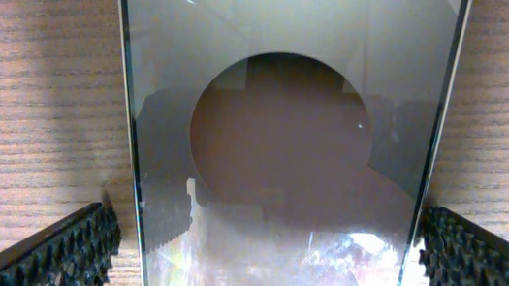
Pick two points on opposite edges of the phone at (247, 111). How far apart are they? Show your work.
Real size: about 8.3 cm
Edge pixels: (128, 111), (445, 111)
Size in pixels = 445 - 128 = 317 px
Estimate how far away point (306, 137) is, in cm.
8.4
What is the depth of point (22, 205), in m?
0.10
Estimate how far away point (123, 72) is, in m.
0.08
